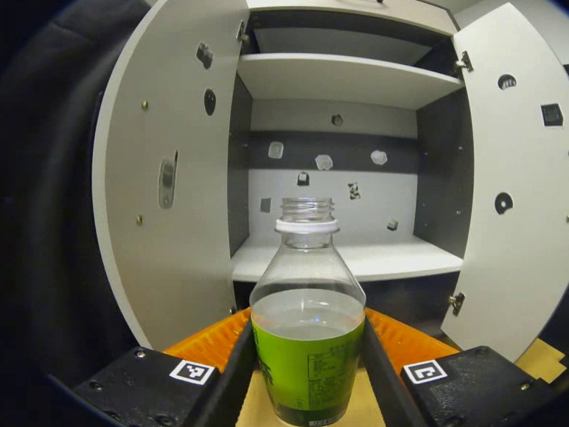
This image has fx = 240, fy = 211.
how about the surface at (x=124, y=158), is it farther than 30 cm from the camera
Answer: Nope
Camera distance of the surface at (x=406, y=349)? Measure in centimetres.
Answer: ~8 cm
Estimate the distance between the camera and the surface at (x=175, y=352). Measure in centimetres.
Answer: ~8 cm
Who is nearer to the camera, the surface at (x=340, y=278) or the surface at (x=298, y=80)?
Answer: The surface at (x=340, y=278)
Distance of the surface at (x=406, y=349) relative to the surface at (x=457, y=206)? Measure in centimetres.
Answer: ~46 cm
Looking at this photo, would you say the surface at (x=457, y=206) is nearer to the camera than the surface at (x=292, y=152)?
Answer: Yep
